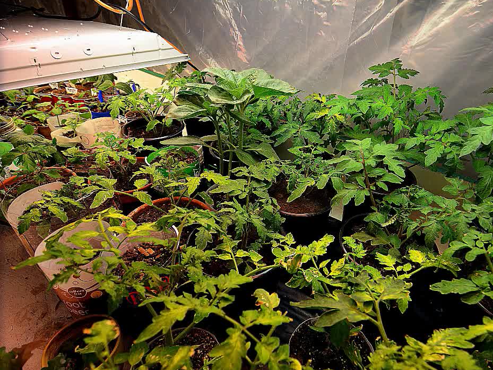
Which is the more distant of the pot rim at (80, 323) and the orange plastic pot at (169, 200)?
orange plastic pot

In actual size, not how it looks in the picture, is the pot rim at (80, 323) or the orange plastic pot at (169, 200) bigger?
orange plastic pot

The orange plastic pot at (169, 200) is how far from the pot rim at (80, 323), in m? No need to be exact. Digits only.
0.21

